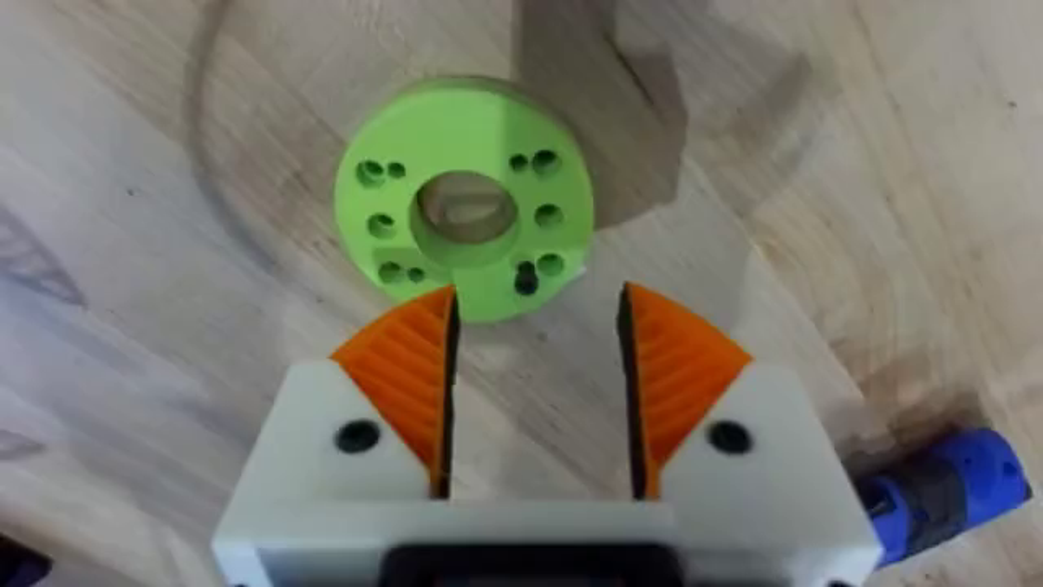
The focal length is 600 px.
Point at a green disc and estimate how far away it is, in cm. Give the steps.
Pixel: (458, 129)
Endpoints: (344, 159), (590, 235)
Apparent span = sqrt((590 - 344)**2 + (235 - 159)**2) = 257 px
Actual span ~ 8.6 cm
Distance from the camera = focal length * actual span / apparent span = 600 * 8.6 / 257 = 20.1 cm
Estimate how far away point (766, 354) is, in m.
0.266
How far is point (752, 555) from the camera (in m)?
0.112
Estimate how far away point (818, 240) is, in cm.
23.5
